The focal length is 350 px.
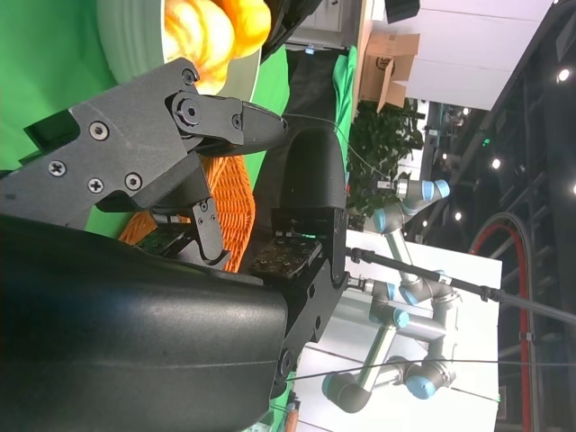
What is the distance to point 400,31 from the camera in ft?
7.398

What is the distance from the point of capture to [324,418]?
1829 millimetres

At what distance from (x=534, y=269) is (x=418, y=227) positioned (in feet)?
6.372

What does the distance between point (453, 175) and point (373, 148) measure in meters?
2.131

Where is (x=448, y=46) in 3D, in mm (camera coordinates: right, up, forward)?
(1032, 1106, 2272)

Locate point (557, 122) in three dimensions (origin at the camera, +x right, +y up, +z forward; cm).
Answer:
(301.6, 104.4, 391.8)

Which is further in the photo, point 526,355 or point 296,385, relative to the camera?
point 526,355

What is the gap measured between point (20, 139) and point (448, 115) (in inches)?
249.52

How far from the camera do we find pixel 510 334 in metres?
4.136

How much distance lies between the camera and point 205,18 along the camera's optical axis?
0.944 ft

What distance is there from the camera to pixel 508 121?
5132 millimetres

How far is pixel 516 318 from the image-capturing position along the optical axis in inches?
161.83

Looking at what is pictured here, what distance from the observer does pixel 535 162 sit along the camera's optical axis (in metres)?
4.275

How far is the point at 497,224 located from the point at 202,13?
573.4cm

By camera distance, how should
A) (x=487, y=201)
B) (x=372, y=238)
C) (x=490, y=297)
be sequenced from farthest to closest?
(x=487, y=201)
(x=372, y=238)
(x=490, y=297)

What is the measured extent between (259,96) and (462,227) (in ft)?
18.467

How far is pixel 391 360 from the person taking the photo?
166.2cm

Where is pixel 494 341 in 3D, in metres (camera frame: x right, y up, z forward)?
(1.092, -0.679, 1.860)

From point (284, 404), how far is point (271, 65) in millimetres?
1259

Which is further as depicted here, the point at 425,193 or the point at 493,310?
the point at 493,310

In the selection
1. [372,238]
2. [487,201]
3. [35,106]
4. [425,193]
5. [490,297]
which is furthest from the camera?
[487,201]

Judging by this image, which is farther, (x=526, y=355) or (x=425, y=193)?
(x=526, y=355)

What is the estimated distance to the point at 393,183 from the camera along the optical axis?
1316 millimetres
